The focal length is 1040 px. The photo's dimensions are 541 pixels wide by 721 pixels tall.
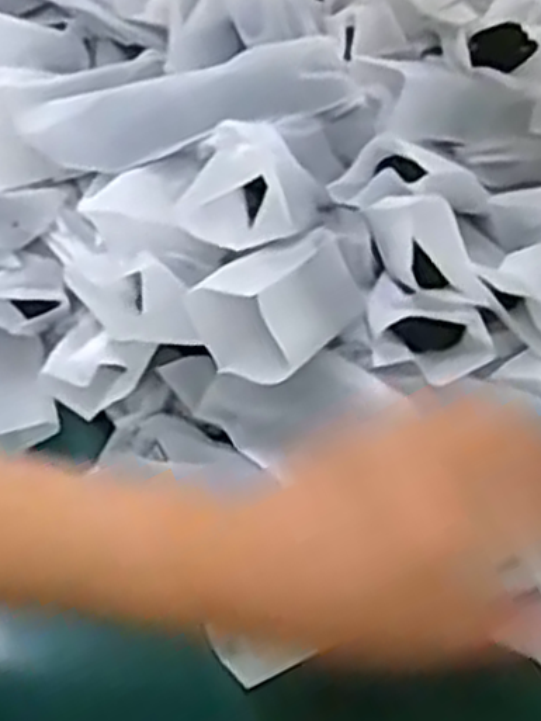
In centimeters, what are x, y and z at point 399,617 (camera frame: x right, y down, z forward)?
(4.2, 8.3, 33.1)

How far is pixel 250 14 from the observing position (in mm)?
510

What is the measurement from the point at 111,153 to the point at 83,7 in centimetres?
10.2

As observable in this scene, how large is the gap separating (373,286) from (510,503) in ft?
0.537

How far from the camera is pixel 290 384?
1.440 ft

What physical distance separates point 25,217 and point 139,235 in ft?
0.201

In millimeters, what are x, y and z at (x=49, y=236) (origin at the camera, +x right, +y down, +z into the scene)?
(-100, -57, 487)

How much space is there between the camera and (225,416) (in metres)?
0.442

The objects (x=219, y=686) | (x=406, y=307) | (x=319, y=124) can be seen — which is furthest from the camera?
(x=219, y=686)

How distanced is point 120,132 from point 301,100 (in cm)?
8.4

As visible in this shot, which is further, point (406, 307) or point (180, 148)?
point (180, 148)

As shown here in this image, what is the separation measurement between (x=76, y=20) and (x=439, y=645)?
0.374 m

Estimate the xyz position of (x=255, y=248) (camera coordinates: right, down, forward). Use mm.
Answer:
(-6, -47, 438)

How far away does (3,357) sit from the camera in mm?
481

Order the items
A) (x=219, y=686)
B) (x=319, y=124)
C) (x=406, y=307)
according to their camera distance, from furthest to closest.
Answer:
(x=219, y=686), (x=319, y=124), (x=406, y=307)

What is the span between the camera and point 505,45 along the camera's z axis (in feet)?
1.682

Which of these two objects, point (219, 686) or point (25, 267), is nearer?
point (25, 267)

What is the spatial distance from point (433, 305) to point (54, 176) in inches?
7.47

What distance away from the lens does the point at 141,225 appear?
1.470ft

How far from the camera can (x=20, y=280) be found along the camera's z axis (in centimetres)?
47.2

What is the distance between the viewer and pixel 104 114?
0.479m

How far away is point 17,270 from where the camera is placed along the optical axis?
0.477 meters
